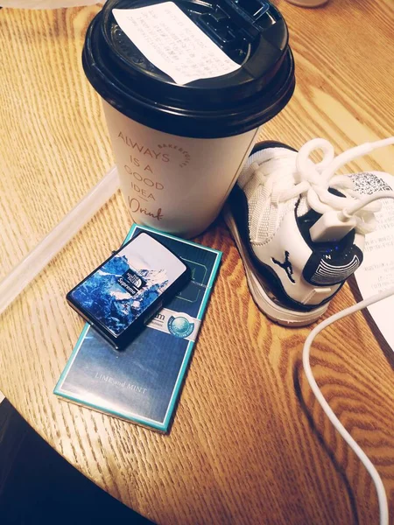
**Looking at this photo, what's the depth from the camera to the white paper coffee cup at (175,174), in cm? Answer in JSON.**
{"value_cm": 27.9}

